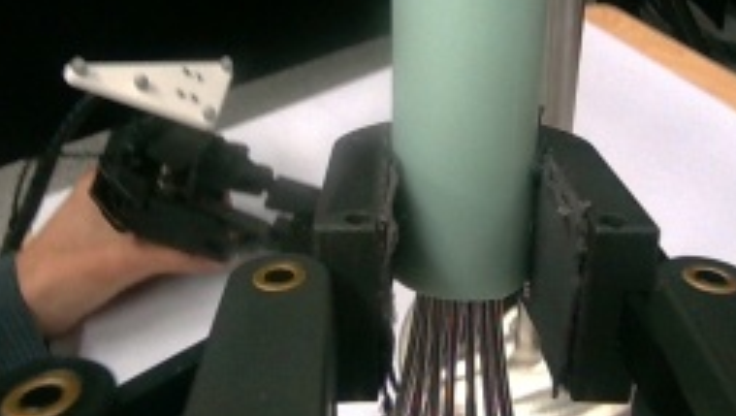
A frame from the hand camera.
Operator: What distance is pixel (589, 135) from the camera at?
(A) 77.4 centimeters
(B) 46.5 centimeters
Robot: B
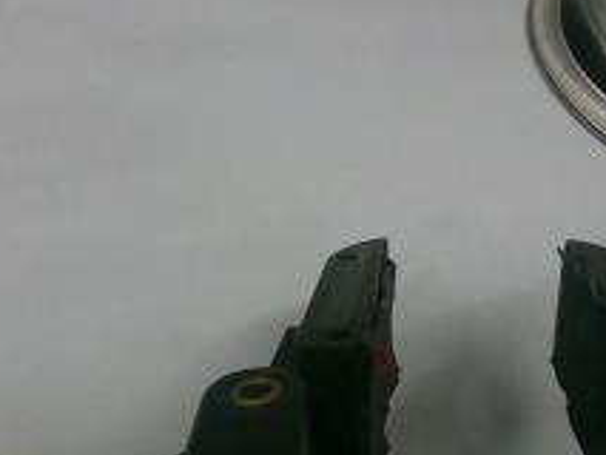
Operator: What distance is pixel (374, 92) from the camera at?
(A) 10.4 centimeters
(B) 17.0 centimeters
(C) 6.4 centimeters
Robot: B
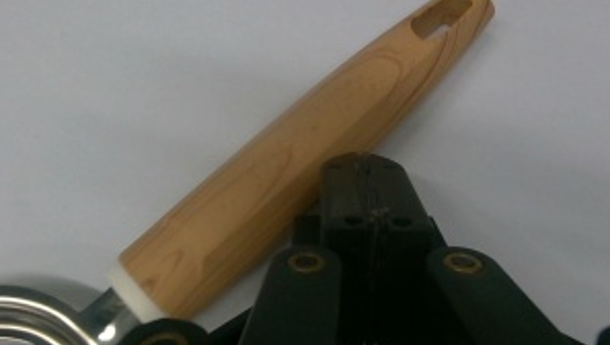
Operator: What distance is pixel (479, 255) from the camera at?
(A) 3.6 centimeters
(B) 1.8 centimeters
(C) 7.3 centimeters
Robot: C
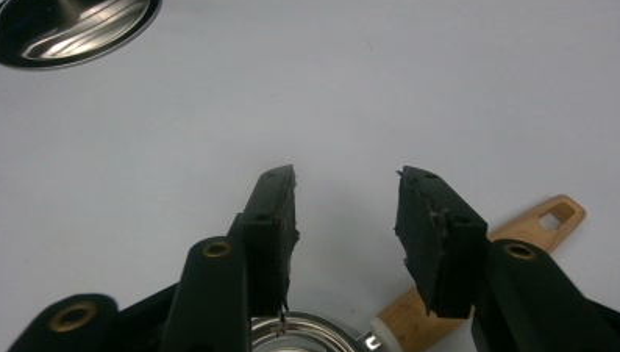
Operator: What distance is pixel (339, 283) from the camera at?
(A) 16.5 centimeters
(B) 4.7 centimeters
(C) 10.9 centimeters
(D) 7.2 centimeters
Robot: A
